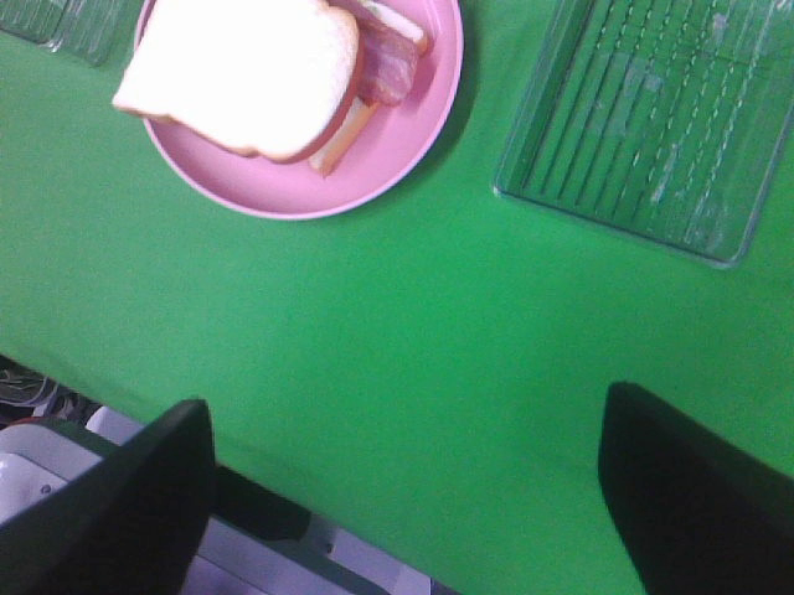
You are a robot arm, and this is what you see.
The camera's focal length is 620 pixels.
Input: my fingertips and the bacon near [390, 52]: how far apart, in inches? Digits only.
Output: 11.5
